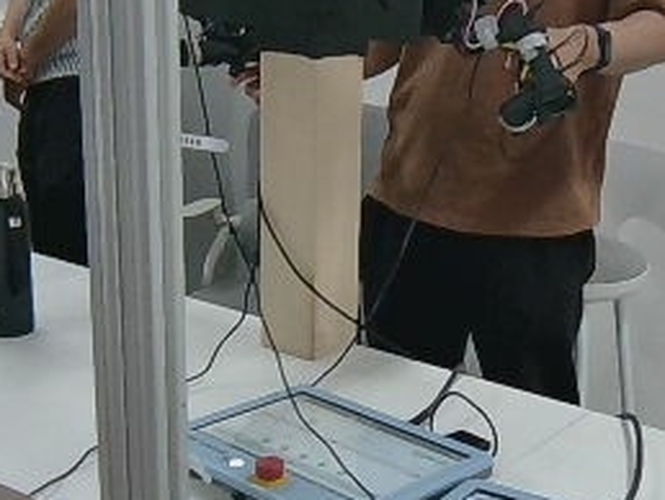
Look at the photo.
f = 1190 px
Relative to the camera, the point at x=308, y=315 sits at a depth of 1.58 meters.
As the crow flies, the point at x=168, y=328 to the point at x=104, y=14 is 0.20 meters.
The point at x=493, y=63 is more remote from the camera than the point at x=104, y=14 by 1.02 meters.
The actual distance between the point at x=287, y=204 and the point at x=645, y=240 is close to 1.07 meters.
Between the point at x=287, y=204 and the point at x=645, y=240, the lens is nearest to the point at x=287, y=204.
The image puts the point at x=168, y=328 at a depth of 0.81 meters.
The scene depth at the point at x=503, y=96 is 1.79 meters.
distance from the point at x=308, y=315 to the point at x=493, y=63 is roughly 0.50 meters
